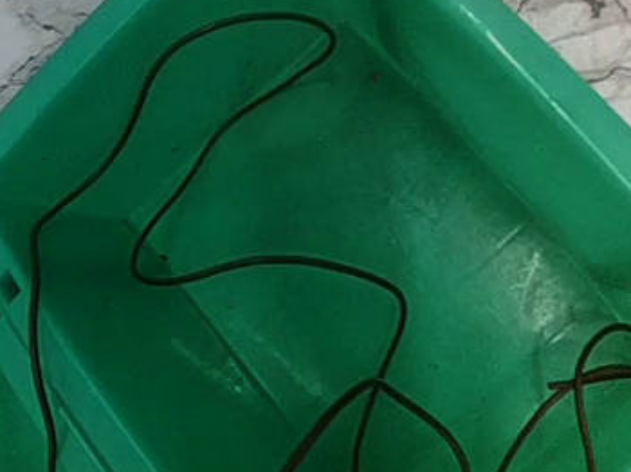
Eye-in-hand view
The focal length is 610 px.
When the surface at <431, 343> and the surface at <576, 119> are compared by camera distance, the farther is the surface at <431, 343>.
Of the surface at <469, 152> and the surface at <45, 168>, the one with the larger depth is the surface at <469, 152>.
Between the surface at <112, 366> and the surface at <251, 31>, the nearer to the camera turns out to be the surface at <112, 366>.
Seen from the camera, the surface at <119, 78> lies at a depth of 5.3 inches.
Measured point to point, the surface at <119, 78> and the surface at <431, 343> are 4.5 inches apart.
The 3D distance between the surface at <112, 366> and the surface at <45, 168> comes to 2.1 inches.
